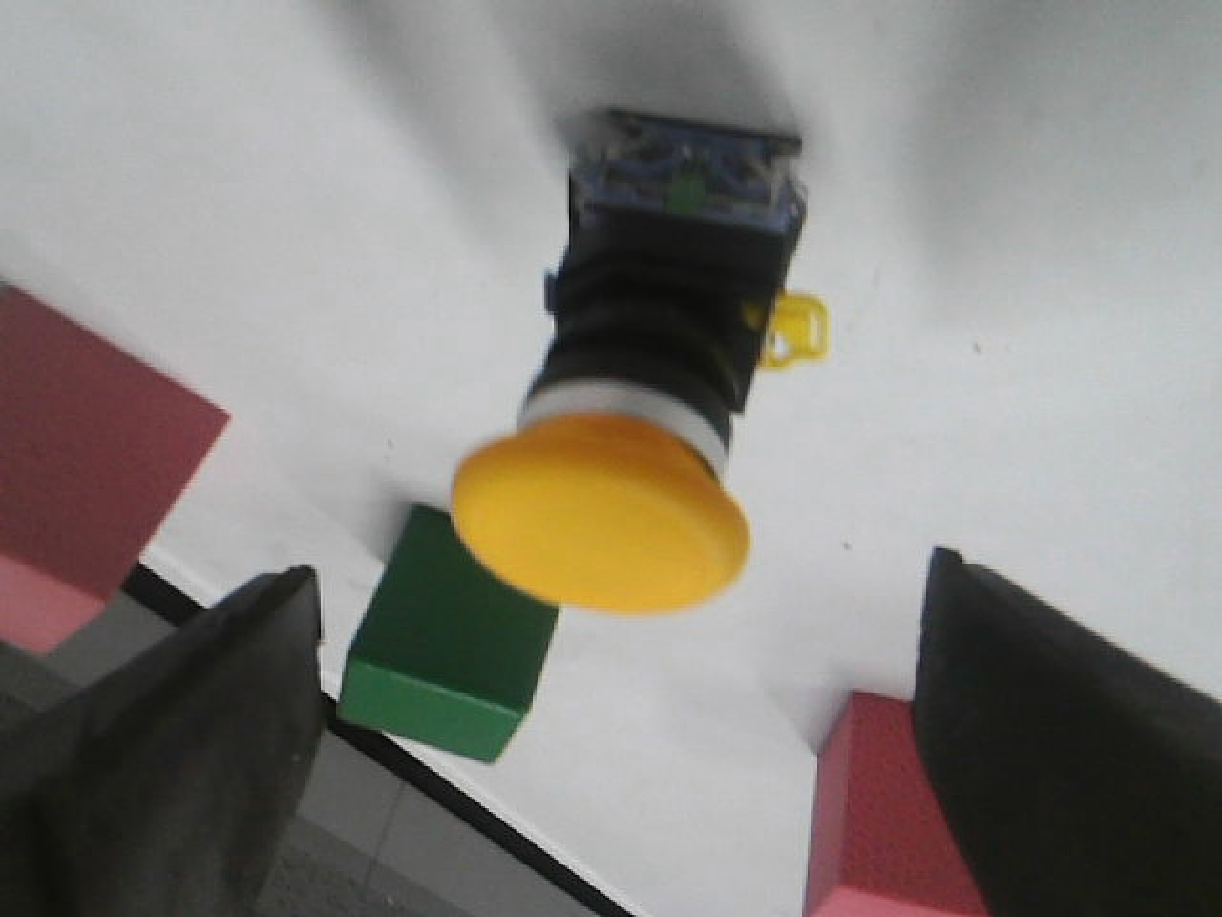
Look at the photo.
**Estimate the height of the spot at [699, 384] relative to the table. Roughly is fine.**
6 centimetres

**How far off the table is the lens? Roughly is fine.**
13 centimetres

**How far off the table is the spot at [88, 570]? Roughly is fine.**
5 centimetres

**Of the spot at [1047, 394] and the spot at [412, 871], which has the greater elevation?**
The spot at [412, 871]

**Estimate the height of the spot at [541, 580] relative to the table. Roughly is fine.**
8 centimetres

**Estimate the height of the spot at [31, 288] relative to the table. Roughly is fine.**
0 centimetres

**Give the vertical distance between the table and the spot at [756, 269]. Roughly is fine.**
4 centimetres

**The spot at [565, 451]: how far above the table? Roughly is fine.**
7 centimetres

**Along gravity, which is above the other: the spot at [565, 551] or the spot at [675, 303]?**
The spot at [565, 551]

